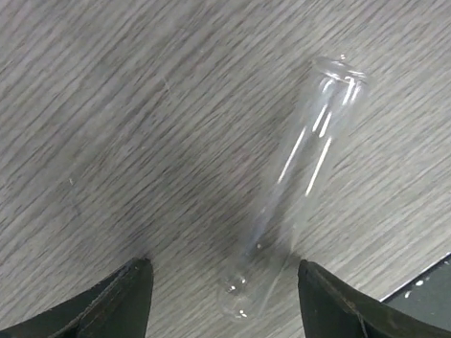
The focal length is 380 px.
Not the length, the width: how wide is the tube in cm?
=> 2.4
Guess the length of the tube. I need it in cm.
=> 11.0
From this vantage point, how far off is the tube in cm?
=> 13.3
